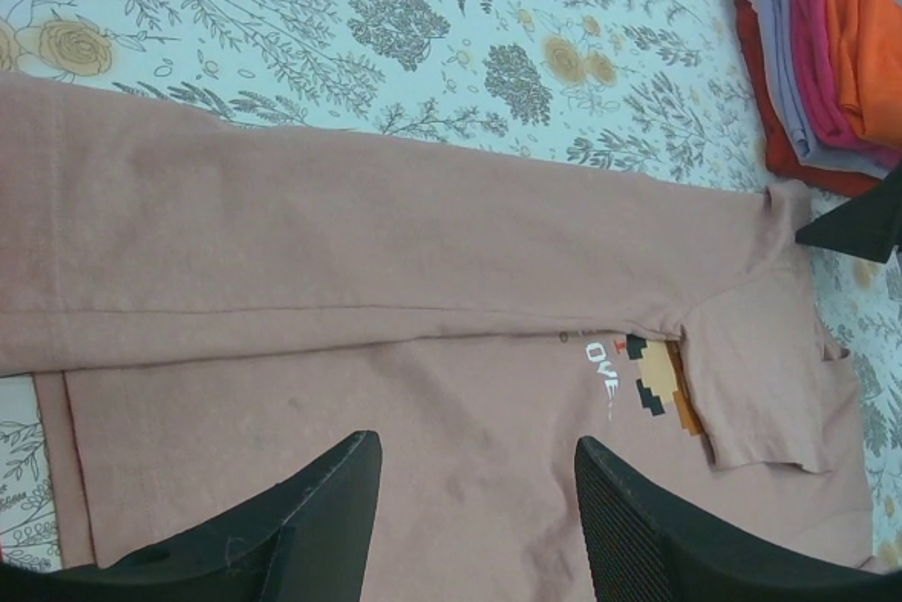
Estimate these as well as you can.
Is the floral table covering at (624, 85) located at the right of the gripper, in this picture? Answer: Yes
tcp to the floral table covering at (624, 85) along the approach axis, how far Answer: 0.405 m
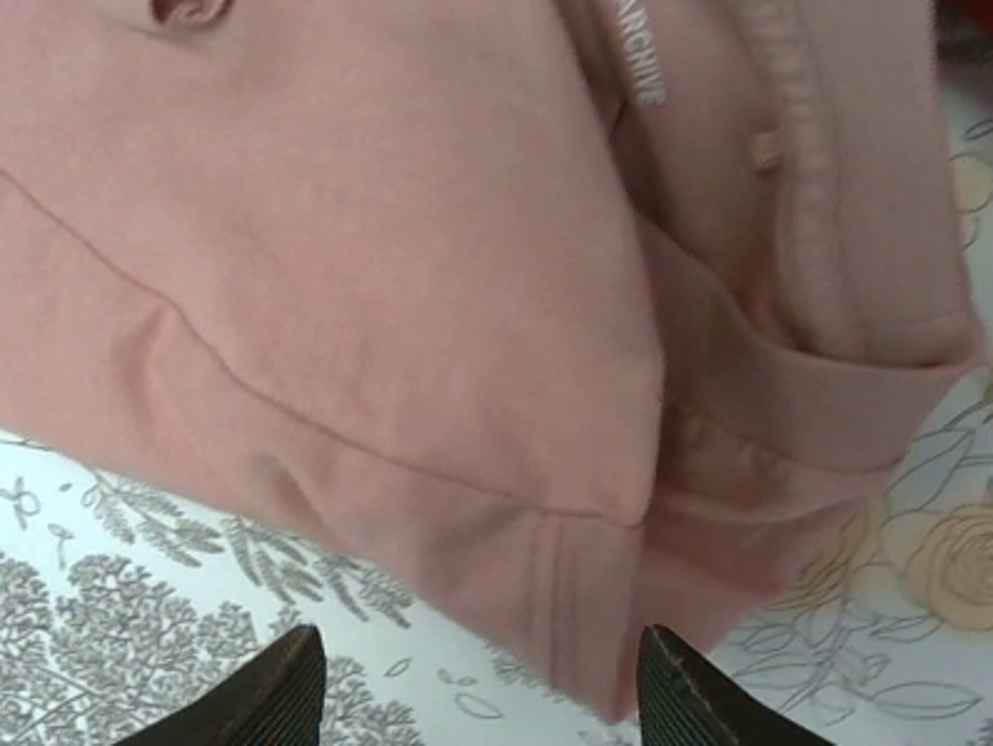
tcp to the pink cloth at (500, 255) along the approach axis, how far Answer: 0.062 m
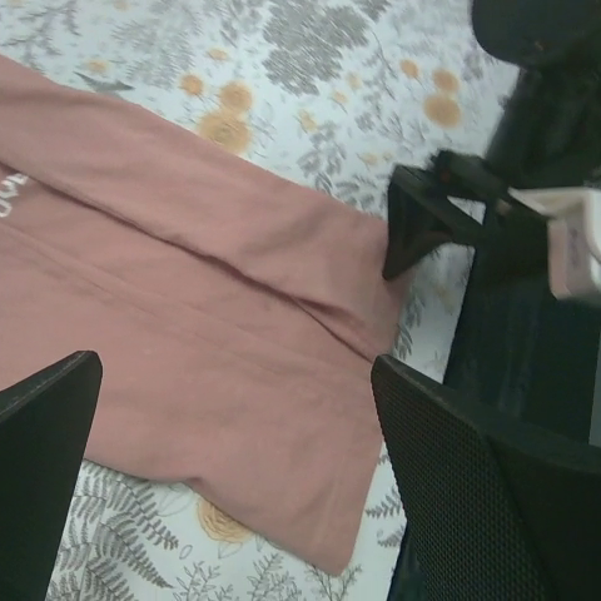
tcp to the pink cloth at (237, 309) along the approach axis, how far Answer: 0.143 m
